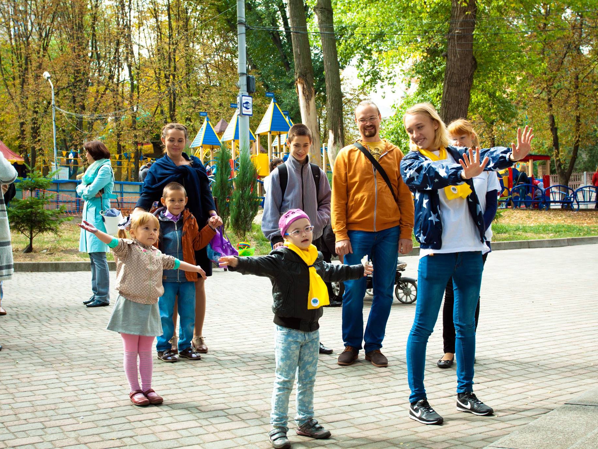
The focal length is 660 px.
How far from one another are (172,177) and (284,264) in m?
2.34

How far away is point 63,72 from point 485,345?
37.1 meters

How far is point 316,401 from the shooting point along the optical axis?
4.47 m

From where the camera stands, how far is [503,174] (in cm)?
2634

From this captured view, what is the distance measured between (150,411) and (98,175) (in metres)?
4.90

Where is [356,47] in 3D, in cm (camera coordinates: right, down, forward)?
(273, -836, 3107)

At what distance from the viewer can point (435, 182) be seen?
395 centimetres

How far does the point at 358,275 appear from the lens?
3950mm

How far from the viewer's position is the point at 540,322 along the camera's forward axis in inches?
286

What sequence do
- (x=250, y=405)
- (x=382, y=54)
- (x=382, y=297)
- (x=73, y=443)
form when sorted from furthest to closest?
(x=382, y=54), (x=382, y=297), (x=250, y=405), (x=73, y=443)

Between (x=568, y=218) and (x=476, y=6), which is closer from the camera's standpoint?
(x=476, y=6)

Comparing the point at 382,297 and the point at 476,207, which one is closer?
the point at 476,207

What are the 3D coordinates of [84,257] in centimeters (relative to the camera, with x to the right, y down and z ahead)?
(-458, 69, 1399)

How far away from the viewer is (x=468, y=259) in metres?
4.19

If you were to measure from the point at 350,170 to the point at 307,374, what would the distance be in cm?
229

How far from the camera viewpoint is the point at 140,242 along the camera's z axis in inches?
183

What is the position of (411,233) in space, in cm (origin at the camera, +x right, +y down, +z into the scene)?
(97, 8, 561)

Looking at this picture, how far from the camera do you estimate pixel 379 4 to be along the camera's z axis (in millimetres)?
27614

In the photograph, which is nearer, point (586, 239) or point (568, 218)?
point (586, 239)

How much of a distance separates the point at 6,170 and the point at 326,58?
42.1 ft

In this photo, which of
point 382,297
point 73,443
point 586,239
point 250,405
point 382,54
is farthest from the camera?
point 382,54

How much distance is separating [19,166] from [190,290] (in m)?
22.0

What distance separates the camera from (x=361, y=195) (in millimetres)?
5462
